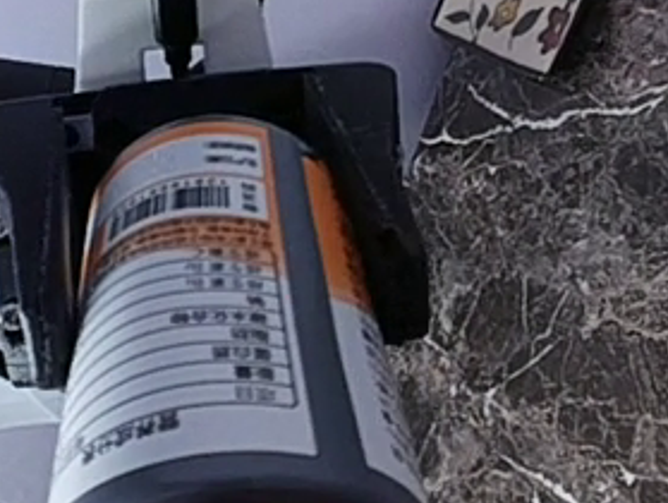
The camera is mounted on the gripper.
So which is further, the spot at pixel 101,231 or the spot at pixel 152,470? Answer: The spot at pixel 101,231
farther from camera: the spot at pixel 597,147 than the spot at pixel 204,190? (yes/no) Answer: Yes
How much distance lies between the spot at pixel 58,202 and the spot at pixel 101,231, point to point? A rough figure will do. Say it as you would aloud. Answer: One centimetre
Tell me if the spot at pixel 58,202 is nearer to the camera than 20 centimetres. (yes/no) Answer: Yes
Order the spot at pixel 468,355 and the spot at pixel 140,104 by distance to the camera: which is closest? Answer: The spot at pixel 140,104
